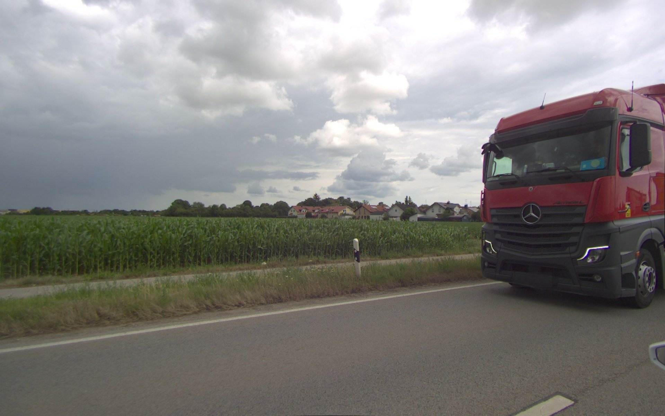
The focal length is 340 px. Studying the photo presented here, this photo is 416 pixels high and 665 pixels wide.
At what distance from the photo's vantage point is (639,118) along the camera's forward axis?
611cm

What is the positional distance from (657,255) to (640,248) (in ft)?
3.06

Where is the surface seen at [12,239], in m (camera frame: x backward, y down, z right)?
(-9.66, 0.79, -9.14)

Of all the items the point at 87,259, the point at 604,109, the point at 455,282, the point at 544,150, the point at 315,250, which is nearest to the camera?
the point at 604,109

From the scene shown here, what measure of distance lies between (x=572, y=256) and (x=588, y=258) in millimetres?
973

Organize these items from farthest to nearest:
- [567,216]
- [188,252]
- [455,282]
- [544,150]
[188,252], [544,150], [455,282], [567,216]

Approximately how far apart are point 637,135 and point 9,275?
15455 millimetres

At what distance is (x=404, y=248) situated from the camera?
1566 centimetres

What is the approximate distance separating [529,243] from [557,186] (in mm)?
1208

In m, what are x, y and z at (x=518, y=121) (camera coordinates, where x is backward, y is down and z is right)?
(-7.44, -1.86, 4.00)

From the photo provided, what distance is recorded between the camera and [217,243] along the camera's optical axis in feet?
40.6

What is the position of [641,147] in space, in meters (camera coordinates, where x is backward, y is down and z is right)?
(-5.72, -1.02, 5.15)

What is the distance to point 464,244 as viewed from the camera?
1823 cm

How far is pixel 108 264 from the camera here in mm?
11470

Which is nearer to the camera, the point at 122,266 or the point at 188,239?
the point at 122,266

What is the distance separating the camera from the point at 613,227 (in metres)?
5.59

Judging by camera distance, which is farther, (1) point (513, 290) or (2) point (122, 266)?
(2) point (122, 266)

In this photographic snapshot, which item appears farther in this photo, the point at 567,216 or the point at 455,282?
the point at 455,282

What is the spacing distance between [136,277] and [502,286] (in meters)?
9.61

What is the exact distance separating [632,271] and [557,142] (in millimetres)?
3301

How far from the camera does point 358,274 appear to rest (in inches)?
294

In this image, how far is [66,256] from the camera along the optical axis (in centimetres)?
1020

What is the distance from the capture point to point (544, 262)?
21.5 feet
